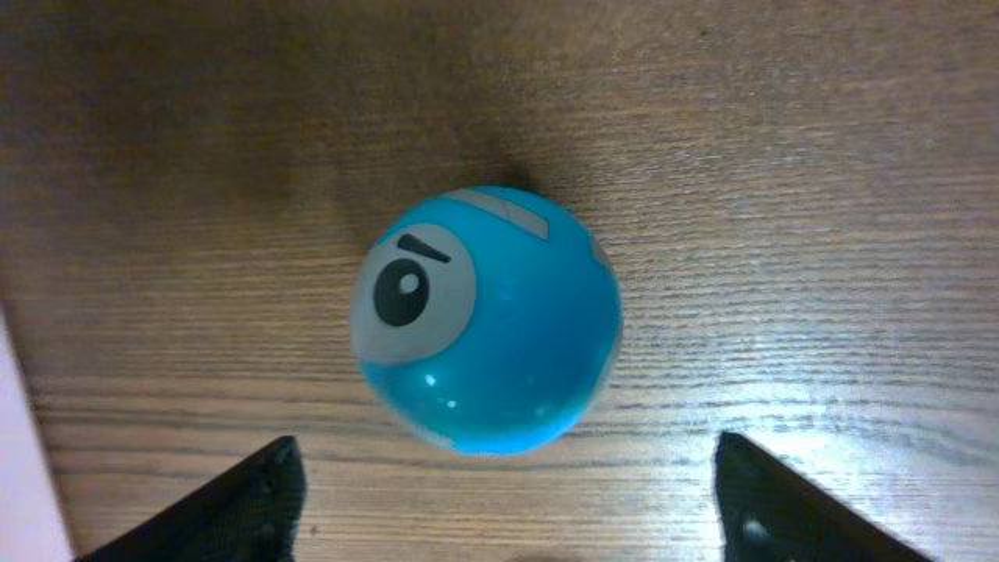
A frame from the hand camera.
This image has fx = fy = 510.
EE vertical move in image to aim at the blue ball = up
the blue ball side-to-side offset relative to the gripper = left: 0.001m
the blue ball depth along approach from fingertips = 0.008m
